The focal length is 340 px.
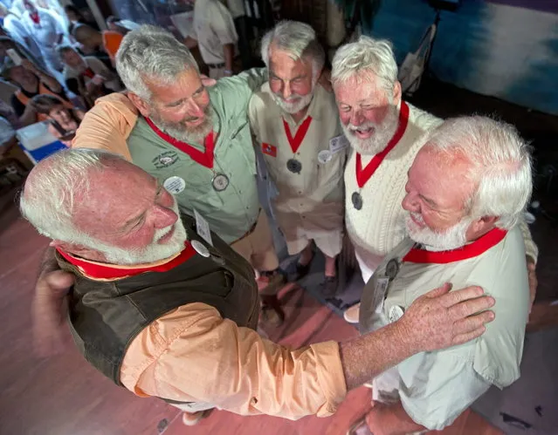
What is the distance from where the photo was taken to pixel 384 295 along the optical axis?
167 centimetres

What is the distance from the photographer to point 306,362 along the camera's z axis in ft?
4.00

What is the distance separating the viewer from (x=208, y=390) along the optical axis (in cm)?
113

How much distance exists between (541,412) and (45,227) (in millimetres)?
3225

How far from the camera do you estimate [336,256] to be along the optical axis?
3363 mm

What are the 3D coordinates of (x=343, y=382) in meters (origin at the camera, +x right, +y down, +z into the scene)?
(0.23, 0.59, 1.19)

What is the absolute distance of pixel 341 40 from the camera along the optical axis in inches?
131

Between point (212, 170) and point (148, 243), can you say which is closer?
point (148, 243)

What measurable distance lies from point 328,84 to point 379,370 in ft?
6.12

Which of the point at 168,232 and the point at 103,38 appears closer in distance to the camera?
the point at 168,232

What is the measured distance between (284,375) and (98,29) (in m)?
5.00

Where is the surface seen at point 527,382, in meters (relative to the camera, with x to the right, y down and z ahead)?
(1.86, 1.24, 2.51)

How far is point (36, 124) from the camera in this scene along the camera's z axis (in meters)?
4.74

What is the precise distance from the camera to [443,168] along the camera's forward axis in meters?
1.29

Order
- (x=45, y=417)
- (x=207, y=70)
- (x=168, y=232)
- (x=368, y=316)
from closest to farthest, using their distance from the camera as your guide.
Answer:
(x=168, y=232), (x=368, y=316), (x=45, y=417), (x=207, y=70)

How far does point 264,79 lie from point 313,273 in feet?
6.38

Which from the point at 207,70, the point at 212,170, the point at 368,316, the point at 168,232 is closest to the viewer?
the point at 168,232

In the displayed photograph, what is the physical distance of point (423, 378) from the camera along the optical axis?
57.0 inches

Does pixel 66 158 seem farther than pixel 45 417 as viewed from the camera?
No

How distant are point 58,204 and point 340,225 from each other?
2247 mm

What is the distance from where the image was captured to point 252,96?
8.11 ft

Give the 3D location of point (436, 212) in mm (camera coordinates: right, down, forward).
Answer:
(645, -22, 1376)

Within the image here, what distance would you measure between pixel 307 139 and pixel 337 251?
3.91 ft
